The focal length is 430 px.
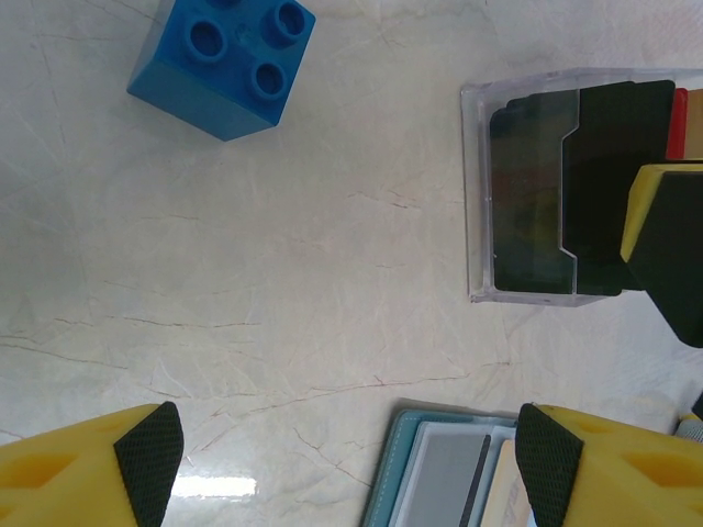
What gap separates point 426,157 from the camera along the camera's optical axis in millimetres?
194

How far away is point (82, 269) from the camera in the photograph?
0.122m

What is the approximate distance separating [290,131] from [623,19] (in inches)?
10.45

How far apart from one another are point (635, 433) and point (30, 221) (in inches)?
5.74

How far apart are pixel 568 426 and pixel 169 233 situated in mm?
118

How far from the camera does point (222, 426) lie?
152 mm

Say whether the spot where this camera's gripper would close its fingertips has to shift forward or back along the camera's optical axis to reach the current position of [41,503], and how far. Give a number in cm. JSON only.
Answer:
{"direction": "back", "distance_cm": 3.7}

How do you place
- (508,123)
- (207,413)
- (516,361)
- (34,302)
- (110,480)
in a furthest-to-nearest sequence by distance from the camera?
(516,361) → (508,123) → (207,413) → (34,302) → (110,480)

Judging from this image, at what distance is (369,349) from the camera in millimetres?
188

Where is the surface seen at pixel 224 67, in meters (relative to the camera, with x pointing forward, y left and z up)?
(0.099, 0.028, 0.046)

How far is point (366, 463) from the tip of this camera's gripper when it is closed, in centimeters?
11.6

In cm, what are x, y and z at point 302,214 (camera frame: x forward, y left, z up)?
(16.1, 1.6, 1.9)

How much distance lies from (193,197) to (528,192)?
5.74 inches

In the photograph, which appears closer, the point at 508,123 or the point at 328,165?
the point at 328,165

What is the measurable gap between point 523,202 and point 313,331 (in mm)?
114

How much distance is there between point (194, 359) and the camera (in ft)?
0.472

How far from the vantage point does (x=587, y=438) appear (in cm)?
7.1

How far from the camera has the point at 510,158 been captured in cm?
20.1

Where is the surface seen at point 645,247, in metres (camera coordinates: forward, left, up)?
(0.148, -0.104, 0.006)

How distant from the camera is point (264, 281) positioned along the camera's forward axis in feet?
0.510

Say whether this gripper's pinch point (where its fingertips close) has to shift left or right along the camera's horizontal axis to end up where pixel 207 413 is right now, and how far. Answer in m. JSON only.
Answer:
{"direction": "left", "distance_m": 0.049}

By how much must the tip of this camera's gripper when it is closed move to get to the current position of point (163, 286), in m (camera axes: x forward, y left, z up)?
(0.043, 0.058, 0.029)

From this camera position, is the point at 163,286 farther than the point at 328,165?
No

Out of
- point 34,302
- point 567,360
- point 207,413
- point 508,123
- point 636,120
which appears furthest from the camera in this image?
point 567,360

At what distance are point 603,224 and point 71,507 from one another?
0.200m

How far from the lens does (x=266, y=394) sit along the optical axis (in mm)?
161

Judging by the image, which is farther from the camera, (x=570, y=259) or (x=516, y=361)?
(x=516, y=361)
